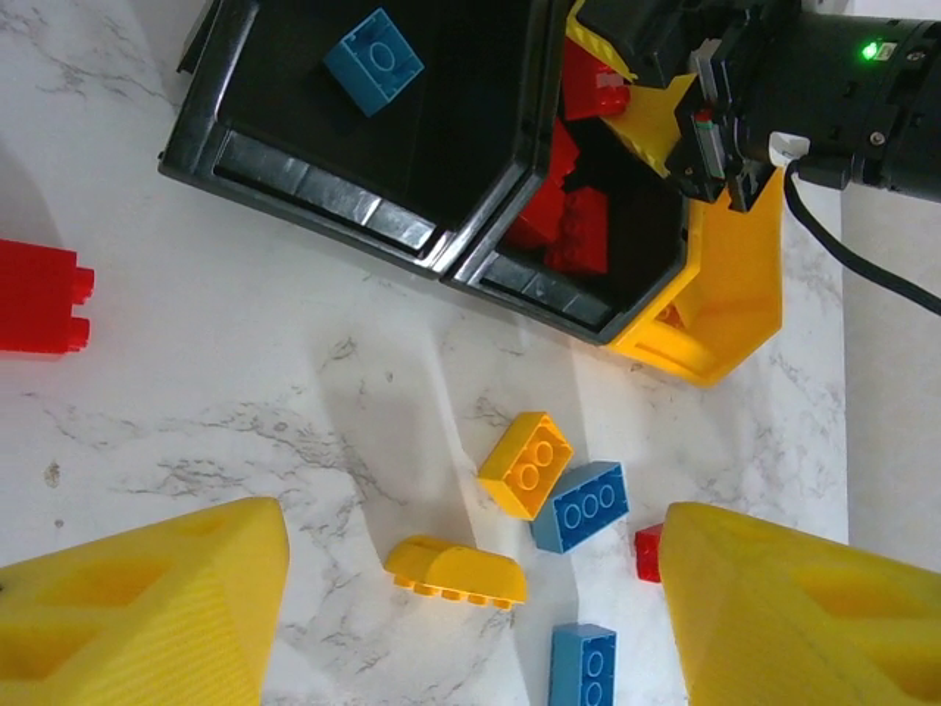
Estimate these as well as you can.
I need the small red studded plastic brick at (44, 283) at the angled blue brick at (582, 647). Do I move it left or right in the picture? -> right
To get to the angled blue brick at (582, 647), does the small red studded plastic brick at (44, 283) need to travel up or down in the frame? -> down
To get the small red studded plastic brick at (44, 283) over to the angled blue brick at (582, 647), would it have to move closer to the camera or farther from the camera? -> farther
